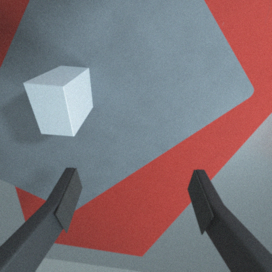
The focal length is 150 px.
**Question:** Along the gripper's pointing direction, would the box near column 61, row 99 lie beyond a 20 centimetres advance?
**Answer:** No

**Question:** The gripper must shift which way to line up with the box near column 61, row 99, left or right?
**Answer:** Left

